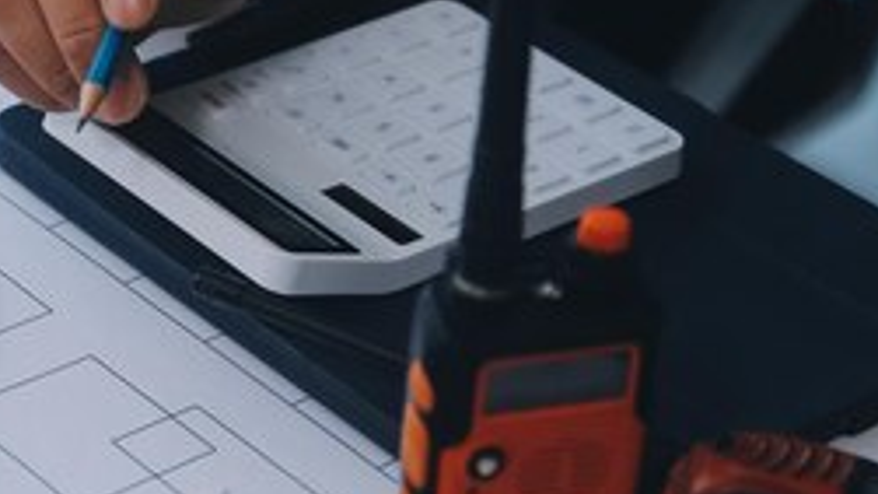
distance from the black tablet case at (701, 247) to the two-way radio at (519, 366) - 19.1 cm
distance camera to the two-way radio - 93.4 cm
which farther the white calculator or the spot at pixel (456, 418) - the white calculator
